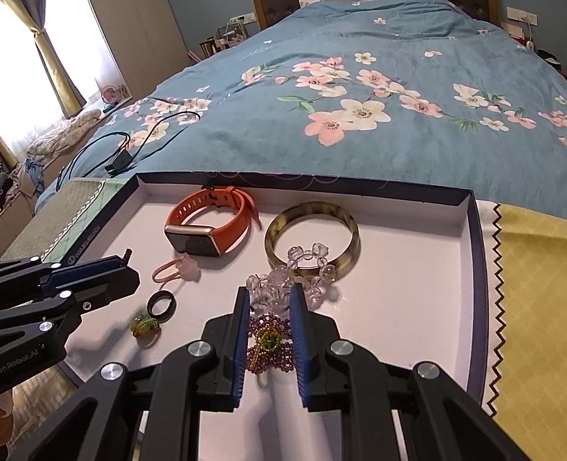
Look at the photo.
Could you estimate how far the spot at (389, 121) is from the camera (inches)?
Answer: 16.0 inches.
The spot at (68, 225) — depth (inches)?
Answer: 11.8 inches.
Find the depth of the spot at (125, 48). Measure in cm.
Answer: 178.0 centimetres.
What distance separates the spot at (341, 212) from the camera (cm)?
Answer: 19.4 centimetres.
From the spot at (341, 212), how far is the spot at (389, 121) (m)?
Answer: 0.295 metres.
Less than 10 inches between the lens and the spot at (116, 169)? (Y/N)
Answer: N.
